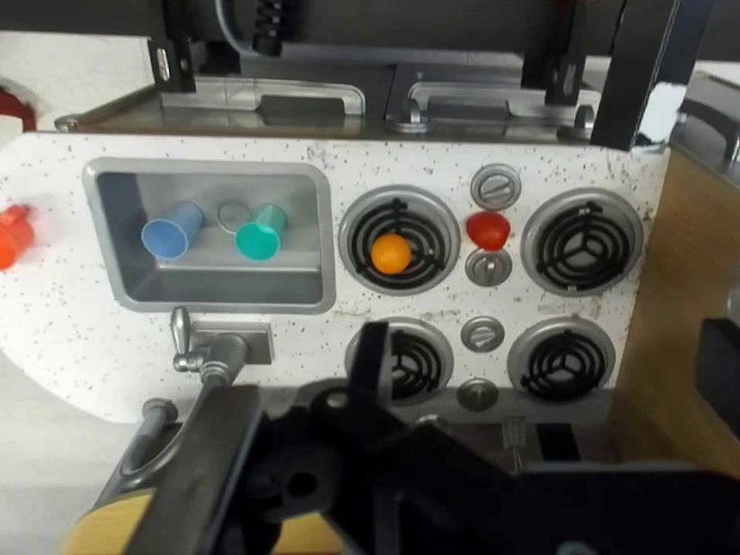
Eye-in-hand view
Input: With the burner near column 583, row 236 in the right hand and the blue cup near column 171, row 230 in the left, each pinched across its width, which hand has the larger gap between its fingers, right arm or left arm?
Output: right arm
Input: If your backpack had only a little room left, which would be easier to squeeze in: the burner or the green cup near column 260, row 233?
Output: the green cup
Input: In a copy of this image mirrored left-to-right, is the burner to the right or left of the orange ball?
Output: left
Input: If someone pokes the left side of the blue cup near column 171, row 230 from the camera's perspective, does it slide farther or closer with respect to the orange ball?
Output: closer
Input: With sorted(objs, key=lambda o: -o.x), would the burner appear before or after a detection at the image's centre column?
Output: before
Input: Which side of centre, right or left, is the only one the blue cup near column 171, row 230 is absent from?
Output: right
